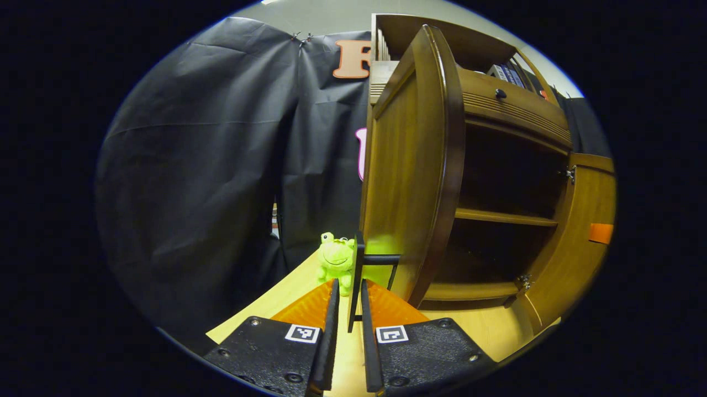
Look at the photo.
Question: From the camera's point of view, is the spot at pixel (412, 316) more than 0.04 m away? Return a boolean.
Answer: True

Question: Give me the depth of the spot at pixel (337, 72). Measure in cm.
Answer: 24.9 cm, roughly.

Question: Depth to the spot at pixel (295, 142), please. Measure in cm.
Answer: 25.2 cm or so.

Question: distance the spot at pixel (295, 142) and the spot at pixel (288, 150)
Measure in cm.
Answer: Looks like 1.8 cm.

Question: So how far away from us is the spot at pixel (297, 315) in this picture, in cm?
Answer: I'd say 6.9 cm.

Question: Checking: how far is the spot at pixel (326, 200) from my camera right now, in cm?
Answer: Its depth is about 28.9 cm.

